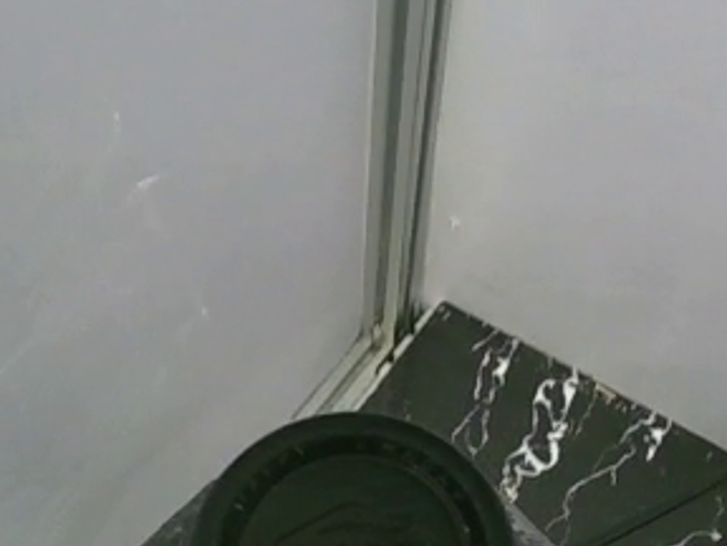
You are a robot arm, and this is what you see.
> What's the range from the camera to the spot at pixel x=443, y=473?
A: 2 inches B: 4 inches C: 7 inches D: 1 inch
B
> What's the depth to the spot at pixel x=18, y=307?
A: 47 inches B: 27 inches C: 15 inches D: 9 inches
C
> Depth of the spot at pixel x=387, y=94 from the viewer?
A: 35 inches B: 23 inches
B
